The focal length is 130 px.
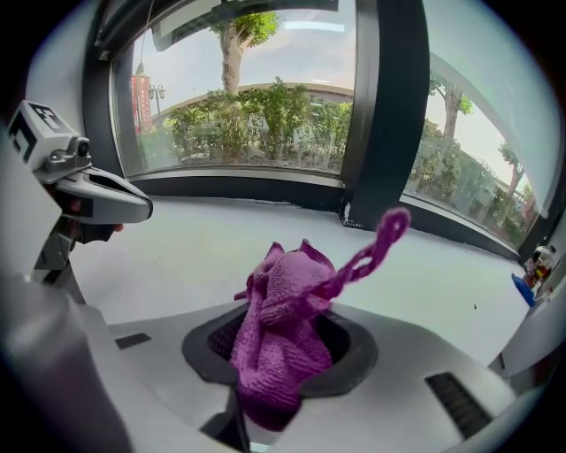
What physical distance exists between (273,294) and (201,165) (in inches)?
15.87

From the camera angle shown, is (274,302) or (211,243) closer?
(274,302)

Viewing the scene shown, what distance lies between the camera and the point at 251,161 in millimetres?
306

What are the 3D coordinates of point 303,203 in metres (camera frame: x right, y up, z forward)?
(0.039, 0.049, 0.254)

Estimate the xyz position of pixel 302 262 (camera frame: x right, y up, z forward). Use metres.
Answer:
(0.014, -0.023, 0.093)

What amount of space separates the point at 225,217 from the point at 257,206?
0.209ft

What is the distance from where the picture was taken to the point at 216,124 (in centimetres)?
26.4

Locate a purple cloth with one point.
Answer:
[284, 336]

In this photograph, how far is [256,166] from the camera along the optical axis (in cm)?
30.1

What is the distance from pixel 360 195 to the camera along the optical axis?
0.594ft

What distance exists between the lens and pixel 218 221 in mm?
216

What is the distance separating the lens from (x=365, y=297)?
12.2 centimetres

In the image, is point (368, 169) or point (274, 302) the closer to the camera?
point (274, 302)

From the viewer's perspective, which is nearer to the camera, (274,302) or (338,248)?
(274,302)

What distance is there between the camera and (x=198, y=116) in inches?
9.96

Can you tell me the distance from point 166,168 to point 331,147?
0.506m

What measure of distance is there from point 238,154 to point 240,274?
0.973 feet

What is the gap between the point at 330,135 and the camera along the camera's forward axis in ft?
0.799
